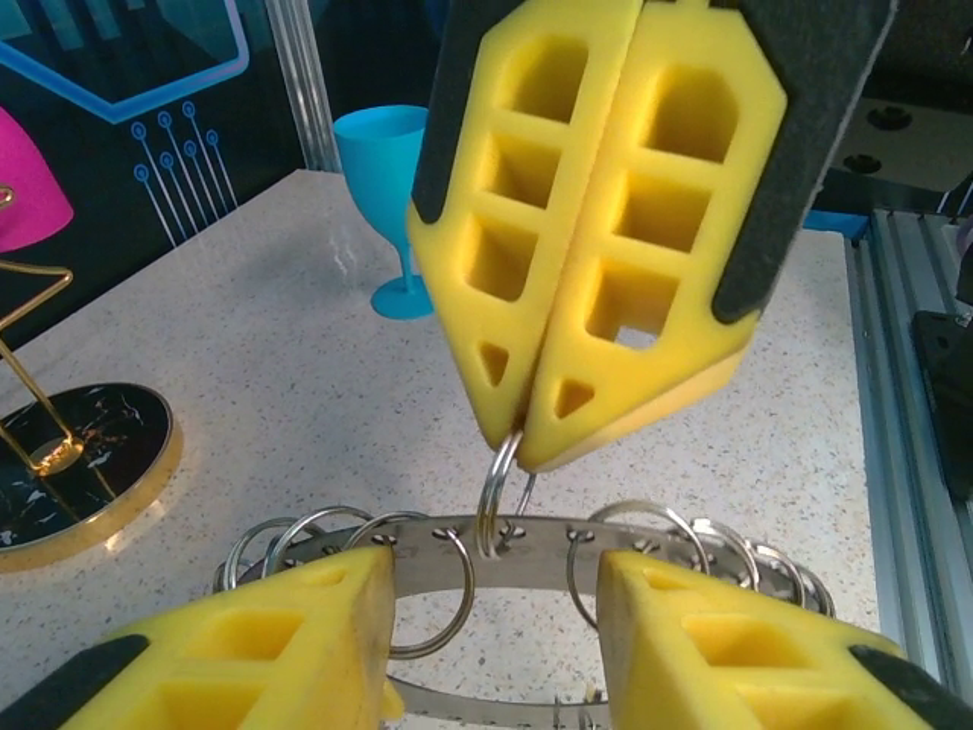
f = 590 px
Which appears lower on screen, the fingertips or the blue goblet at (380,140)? the fingertips
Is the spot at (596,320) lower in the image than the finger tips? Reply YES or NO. NO
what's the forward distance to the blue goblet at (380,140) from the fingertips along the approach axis 39.1 centimetres
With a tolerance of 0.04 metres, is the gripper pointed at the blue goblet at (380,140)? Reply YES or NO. NO
